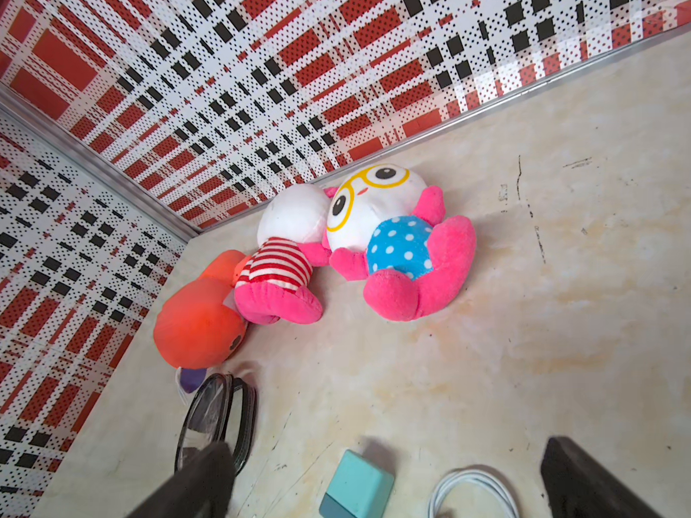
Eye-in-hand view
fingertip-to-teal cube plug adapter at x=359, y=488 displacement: 0.02 m left, then 0.15 m down, then 0.10 m forward.
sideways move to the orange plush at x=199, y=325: 0.22 m left.
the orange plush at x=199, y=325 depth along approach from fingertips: 0.27 m.
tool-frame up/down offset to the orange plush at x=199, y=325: 0.14 m down.
